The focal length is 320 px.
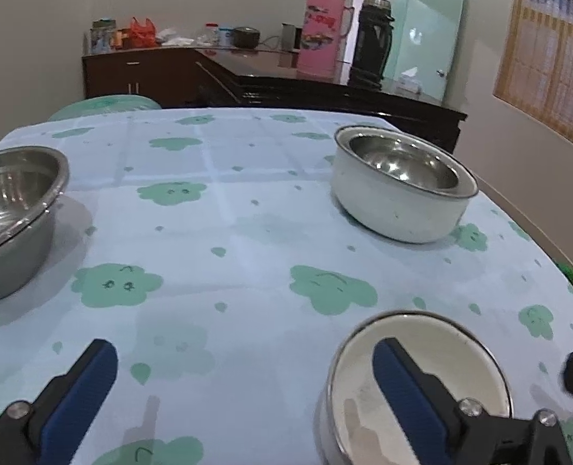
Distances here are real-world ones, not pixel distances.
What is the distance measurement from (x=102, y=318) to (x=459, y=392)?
0.221m

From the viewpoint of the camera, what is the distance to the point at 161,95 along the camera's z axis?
2267mm

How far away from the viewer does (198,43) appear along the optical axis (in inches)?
92.29

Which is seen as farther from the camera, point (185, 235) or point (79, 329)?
point (185, 235)

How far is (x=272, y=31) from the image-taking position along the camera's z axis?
8.464 ft

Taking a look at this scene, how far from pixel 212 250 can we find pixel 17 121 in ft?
4.077

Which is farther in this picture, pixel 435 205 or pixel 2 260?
pixel 435 205

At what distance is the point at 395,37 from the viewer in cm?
309.5

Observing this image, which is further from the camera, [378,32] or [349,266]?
[378,32]

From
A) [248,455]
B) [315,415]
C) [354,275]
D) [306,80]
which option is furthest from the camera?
[306,80]

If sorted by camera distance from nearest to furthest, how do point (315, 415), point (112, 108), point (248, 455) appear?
point (248, 455) < point (315, 415) < point (112, 108)

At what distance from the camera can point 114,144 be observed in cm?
37.1

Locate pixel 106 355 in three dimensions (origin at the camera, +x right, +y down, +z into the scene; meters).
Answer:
(-0.060, 0.042, 0.090)

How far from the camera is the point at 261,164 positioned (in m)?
0.375

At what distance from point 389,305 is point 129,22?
9.616 feet

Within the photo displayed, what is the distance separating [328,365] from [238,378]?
0.054 meters

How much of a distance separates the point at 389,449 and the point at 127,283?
0.632 feet

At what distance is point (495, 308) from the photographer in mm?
239

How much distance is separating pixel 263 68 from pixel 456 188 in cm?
82.7

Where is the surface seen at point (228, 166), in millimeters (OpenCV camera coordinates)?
(-65, -76, 357)

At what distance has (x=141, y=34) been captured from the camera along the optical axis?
6.693 ft

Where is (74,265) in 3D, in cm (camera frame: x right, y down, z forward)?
(-15.8, 2.3, 19.8)

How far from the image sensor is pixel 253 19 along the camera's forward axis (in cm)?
244.9
